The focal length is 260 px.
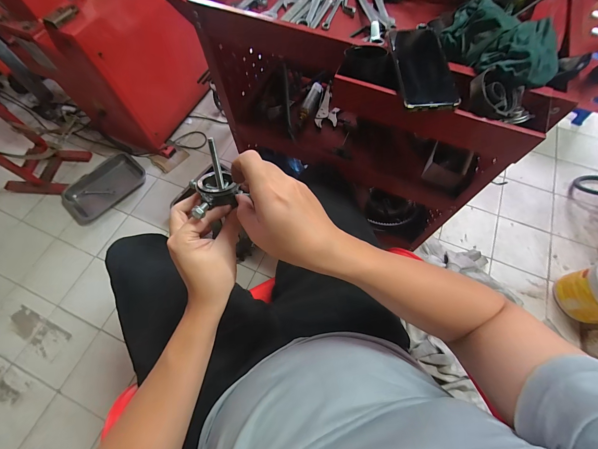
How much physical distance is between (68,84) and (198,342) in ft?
3.918

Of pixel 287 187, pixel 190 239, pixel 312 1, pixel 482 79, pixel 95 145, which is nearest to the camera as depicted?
pixel 287 187

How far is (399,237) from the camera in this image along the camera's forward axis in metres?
0.955

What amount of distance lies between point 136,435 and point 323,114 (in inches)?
31.21

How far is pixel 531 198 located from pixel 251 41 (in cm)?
112.6

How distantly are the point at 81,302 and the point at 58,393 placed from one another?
0.905 ft

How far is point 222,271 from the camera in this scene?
11.00 inches

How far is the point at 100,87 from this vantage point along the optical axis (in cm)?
90.0

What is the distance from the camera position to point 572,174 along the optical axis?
3.301 ft

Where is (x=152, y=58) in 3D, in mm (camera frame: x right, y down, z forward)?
(-549, -622, 988)

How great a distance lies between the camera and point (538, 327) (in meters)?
0.264

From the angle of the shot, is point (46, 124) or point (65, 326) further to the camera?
point (46, 124)

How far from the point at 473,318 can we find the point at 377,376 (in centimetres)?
12.0

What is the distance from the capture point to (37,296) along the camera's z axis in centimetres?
94.1

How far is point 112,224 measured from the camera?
41.94 inches

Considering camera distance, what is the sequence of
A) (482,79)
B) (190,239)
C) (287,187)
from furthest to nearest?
(482,79)
(190,239)
(287,187)

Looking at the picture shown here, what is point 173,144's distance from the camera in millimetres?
1187

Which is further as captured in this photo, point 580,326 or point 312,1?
point 580,326

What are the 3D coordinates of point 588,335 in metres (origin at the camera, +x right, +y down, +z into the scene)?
(0.910, 0.348, 0.828)

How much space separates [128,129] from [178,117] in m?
0.219

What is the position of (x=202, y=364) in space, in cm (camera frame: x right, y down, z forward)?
(-10.8, 15.8, 29.8)

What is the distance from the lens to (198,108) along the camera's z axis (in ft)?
4.155

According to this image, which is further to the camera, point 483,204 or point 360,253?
point 483,204
